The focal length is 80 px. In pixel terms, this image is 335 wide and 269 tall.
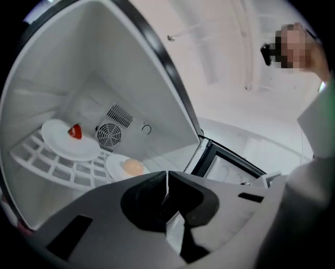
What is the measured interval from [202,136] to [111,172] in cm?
26.7

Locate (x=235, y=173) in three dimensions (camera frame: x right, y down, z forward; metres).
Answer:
(0.209, 0.124, 0.185)

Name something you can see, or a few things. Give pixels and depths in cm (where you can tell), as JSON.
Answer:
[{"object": "plate", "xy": [113, 164], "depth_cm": 17.9}, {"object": "egg", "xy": [132, 167], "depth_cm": 19.0}, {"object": "fridge shelf", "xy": [53, 165]}]

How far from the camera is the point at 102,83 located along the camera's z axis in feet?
0.546

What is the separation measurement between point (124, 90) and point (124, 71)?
0.084 meters

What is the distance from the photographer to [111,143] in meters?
0.241

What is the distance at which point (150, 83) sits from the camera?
0.105 metres

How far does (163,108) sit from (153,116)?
9.7cm

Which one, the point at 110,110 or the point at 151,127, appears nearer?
the point at 110,110

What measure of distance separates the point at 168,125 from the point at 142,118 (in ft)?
0.388

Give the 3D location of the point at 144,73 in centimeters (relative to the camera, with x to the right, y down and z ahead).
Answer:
(-3.2, -8.3, 9.1)

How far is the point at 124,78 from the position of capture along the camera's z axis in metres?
0.120

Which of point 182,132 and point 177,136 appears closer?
point 182,132

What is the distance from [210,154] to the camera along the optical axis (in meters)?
0.216

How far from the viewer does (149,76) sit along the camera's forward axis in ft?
0.302

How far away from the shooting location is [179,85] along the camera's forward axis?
105mm

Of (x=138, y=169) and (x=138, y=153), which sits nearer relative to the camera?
(x=138, y=169)

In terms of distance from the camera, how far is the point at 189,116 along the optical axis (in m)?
0.153
